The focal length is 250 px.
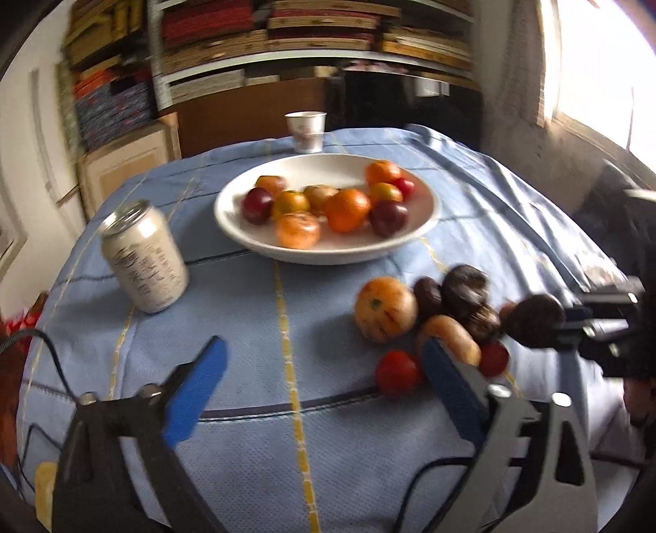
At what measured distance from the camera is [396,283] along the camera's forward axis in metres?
0.174

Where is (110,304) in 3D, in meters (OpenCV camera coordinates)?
(-0.233, 0.037, 0.200)

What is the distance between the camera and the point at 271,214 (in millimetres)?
263

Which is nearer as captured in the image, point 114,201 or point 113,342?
point 113,342

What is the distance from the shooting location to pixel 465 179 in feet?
1.266

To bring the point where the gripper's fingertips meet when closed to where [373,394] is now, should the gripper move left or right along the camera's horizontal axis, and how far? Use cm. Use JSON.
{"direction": "right", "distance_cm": 3.2}

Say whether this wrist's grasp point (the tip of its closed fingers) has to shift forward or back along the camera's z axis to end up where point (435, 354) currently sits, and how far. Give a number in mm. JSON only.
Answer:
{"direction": "back", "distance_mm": 39}

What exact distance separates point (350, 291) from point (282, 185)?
0.516 ft

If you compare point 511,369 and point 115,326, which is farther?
point 115,326

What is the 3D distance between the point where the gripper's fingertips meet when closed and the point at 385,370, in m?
0.044

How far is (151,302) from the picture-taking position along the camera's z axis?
18.4 centimetres

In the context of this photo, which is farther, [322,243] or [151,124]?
[151,124]

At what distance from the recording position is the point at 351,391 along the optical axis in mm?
151

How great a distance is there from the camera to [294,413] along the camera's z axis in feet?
0.459

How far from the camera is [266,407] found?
0.143m

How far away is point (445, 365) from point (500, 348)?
9.9cm

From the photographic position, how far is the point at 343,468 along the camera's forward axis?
112 millimetres

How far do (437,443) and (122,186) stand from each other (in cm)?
72.1

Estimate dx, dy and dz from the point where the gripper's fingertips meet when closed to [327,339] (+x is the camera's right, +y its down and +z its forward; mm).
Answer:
(3, 16, 50)

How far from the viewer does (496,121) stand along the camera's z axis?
1144 mm

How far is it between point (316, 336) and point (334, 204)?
0.411 ft

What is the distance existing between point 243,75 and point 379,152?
1060 mm

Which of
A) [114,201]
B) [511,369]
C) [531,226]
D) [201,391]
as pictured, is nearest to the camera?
[201,391]

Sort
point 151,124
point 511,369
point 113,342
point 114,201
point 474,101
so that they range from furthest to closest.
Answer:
point 474,101 > point 151,124 > point 114,201 > point 113,342 > point 511,369

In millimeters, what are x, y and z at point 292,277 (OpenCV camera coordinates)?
(-29, 7, 227)

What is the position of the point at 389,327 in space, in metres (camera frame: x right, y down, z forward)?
(0.042, 0.037, 0.156)

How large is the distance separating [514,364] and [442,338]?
90mm
